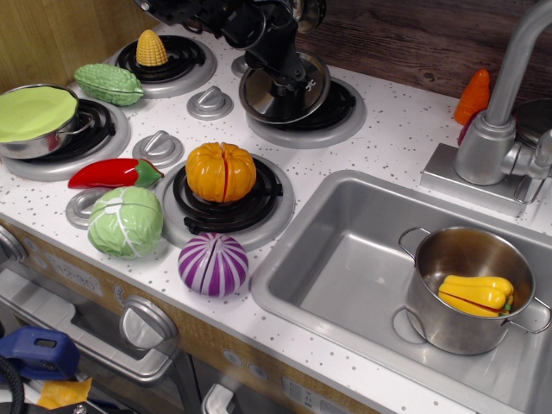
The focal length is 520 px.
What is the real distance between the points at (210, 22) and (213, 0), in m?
0.055
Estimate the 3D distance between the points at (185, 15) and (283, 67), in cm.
13.4
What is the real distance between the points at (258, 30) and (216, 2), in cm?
6.7
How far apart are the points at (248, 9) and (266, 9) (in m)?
0.030
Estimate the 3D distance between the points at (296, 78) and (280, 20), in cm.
5.1
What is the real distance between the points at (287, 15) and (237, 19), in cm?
5.8
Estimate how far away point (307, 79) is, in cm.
48.8
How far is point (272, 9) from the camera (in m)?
0.445
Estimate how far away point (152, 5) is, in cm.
33.2
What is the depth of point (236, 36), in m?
0.440
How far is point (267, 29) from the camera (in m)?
0.455
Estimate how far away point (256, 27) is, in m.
0.445
